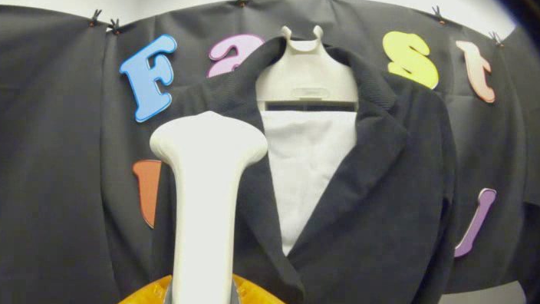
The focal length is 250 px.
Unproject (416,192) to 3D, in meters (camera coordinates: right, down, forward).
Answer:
(0.189, 0.048, 0.265)

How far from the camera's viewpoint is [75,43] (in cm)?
65.3

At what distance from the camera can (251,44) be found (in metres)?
0.776

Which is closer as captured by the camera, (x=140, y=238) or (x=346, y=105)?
(x=346, y=105)

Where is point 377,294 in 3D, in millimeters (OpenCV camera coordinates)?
(155, 194, 243)

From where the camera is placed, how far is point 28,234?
445 mm

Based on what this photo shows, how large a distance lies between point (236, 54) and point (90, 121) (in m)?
0.615

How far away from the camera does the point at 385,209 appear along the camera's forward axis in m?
0.265

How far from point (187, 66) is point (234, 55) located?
0.570ft

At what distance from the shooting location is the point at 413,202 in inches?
10.37

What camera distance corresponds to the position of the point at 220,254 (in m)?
0.112

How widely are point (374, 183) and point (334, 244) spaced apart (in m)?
0.092

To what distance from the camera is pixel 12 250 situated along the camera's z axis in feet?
1.220

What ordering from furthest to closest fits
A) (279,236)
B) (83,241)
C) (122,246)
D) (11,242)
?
(122,246), (83,241), (11,242), (279,236)

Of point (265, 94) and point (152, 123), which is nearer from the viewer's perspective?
point (265, 94)

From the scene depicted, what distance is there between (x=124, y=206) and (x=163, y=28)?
0.836 meters

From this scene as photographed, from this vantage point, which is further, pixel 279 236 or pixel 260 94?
pixel 260 94

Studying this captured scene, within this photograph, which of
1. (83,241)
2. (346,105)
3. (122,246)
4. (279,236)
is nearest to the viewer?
(279,236)

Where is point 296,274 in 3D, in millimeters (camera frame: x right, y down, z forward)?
(39, 159, 255)

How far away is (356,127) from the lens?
283mm

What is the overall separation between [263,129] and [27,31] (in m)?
0.915

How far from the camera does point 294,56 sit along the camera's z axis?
0.338 m

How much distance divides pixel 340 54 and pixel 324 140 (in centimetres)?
15.6
